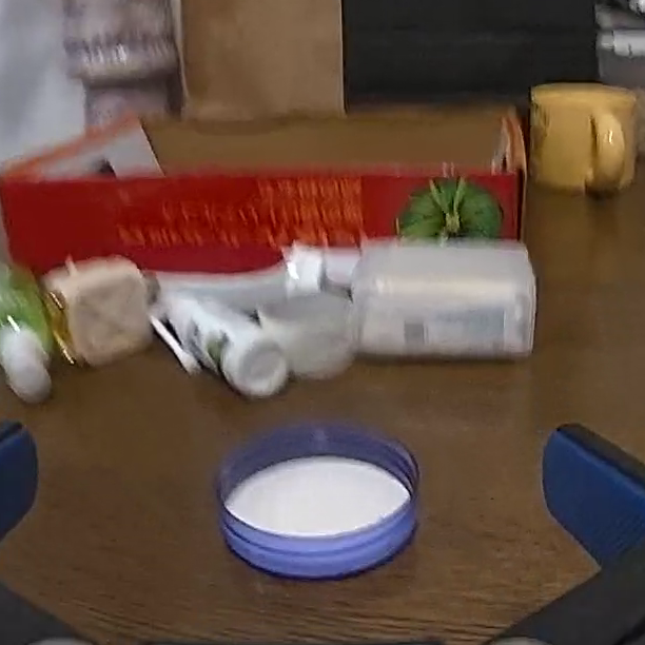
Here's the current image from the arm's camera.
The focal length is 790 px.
Between the claim that the pale yellow ceramic mug is further left than the round blue-rimmed plastic lid and the claim that the round blue-rimmed plastic lid is further left than the pale yellow ceramic mug, which is correct, the second claim or the first claim?
the second claim
An arm moving in from the image's left side grabs the first object it reaches horizontally. Which is it, the flower vase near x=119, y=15 or the round blue-rimmed plastic lid?
the flower vase
To push the pale yellow ceramic mug closer to the flower vase, which way in the camera image should the gripper shove it, left or right?
left
If the camera's far clipping plane were pulled steadily inward, which of the flower vase or the round blue-rimmed plastic lid would get clipped first?
the flower vase
The red cardboard box near x=165, y=195 should sit in the middle of the final image. Adding canvas is not allowed, only trimming: which side, right or left?
right
